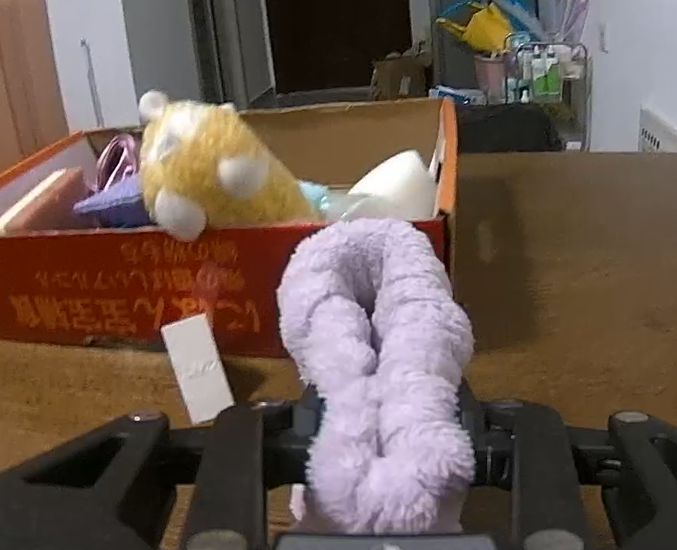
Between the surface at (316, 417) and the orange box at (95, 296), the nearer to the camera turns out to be the surface at (316, 417).
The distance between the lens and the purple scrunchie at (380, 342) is 0.126m.
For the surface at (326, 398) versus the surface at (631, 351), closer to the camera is the surface at (326, 398).
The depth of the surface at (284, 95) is 4.683m.
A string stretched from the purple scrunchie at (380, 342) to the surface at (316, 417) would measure 0.026m.
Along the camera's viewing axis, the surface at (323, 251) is 0.148m out.
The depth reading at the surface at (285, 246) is 0.237m.
